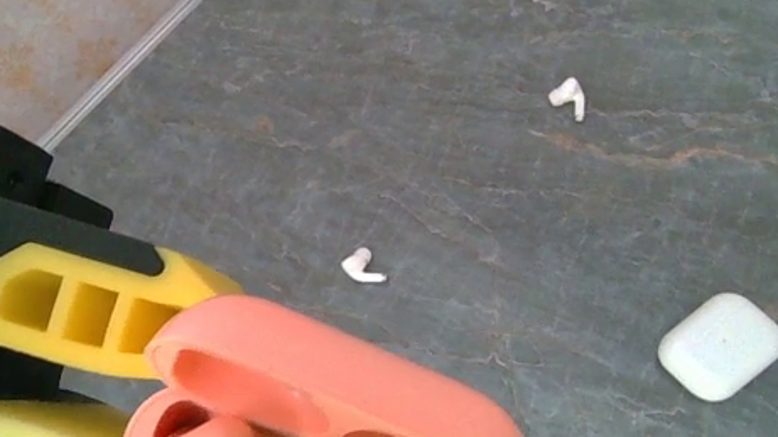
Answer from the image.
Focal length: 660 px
- If the shut white case located at [719, 345] were pushed directly toward the centre of the photo, which way would it move in the image, right or left?
(A) left
(B) right
- A
- For someone facing the lens head-on, which arm, left or right, would have to reach across their body to touch the shut white case located at [719, 345]?
(A) right
(B) left
- A
